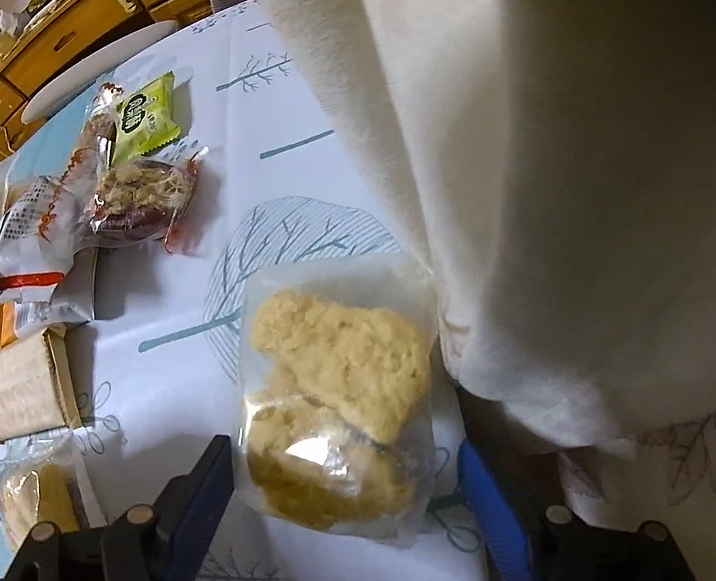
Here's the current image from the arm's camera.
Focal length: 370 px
1. If you stretched a string from the spot at pixel (69, 357) straight to the spot at pixel (284, 307), how long would it be? Tell me briefly.
Approximately 157mm.
2. the depth at the spot at pixel (284, 307)? Tell me briefly.
Maybe 114mm.
3. Estimate depth: the spot at pixel (160, 427). Tell me briefly.
Maybe 142mm.
4. Is the distance from the camera to the spot at pixel (69, 357) smaller than the distance from the camera to the spot at pixel (406, 460)?
no
5. Need depth of the spot at pixel (263, 560) from the camera. Answer in a sentence.
I'd say 116mm.
